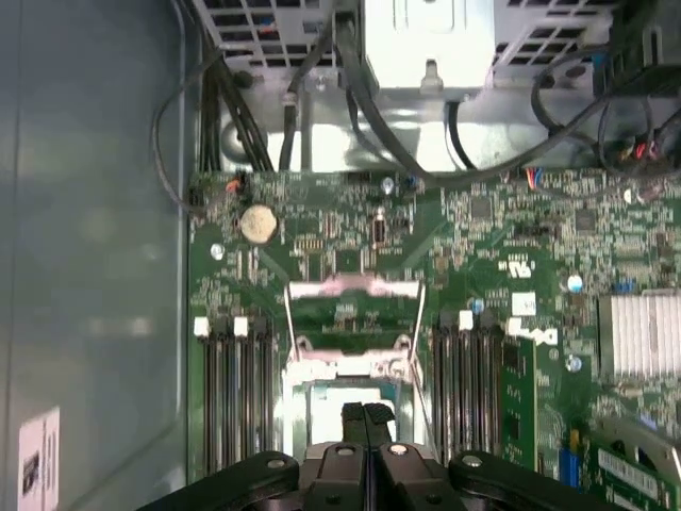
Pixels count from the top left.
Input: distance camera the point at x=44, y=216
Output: Looks like 120 mm.
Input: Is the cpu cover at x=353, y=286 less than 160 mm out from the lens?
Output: Nope.
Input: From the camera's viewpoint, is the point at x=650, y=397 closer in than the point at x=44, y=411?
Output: Nope.
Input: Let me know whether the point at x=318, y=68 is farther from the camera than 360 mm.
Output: Nope.
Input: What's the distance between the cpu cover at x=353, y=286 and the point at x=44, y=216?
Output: Estimated: 148 mm.
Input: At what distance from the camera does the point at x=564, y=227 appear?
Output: Looks like 233 mm.
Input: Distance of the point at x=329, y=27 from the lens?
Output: It's about 205 mm away.
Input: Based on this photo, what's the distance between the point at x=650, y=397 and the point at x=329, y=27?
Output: Approximately 258 mm.
